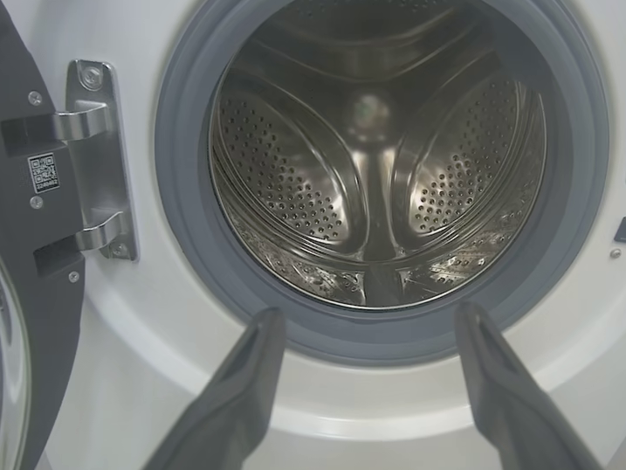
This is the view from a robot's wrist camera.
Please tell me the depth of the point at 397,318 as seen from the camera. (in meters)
0.399 m
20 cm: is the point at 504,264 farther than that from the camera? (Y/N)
Y
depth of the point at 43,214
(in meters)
0.248 m
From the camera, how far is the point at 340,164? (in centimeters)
61.8 cm
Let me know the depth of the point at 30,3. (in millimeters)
240 mm
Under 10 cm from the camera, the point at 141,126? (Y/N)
N
